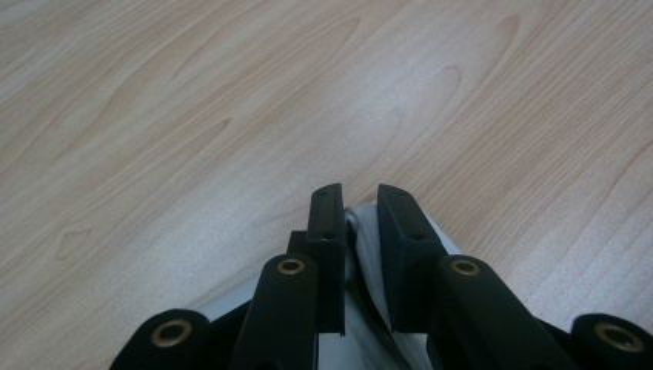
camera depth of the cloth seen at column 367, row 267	10 centimeters
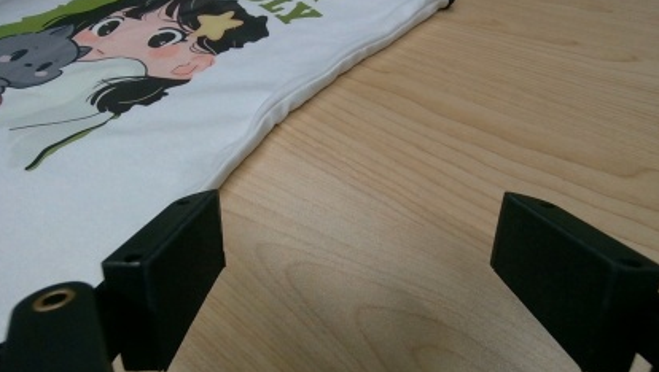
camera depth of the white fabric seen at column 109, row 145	16 centimeters
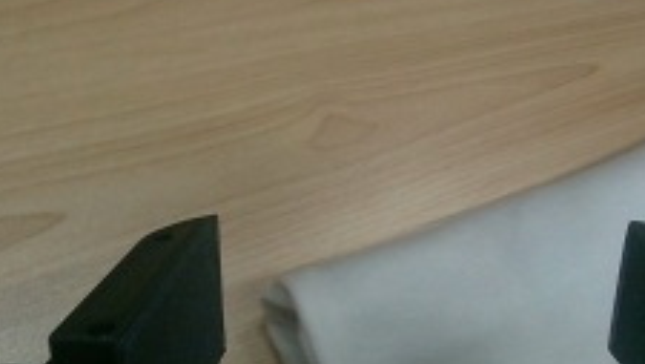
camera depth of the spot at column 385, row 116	18 centimeters
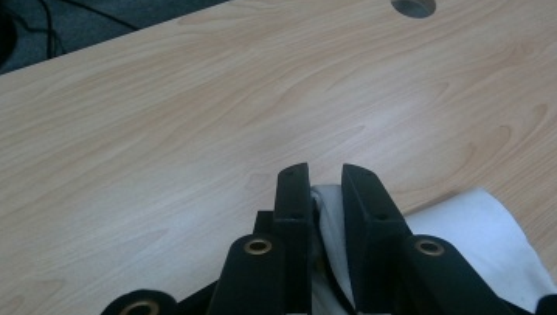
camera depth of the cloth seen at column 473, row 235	23 centimeters
